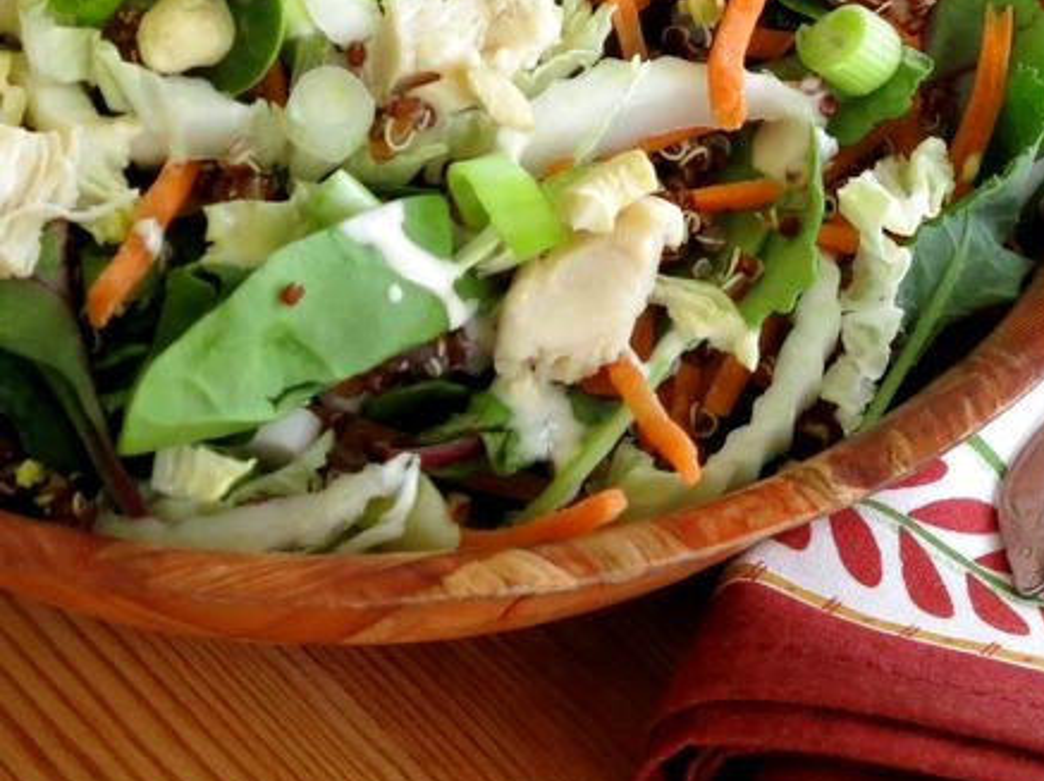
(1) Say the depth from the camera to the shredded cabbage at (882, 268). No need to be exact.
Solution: 475 millimeters.
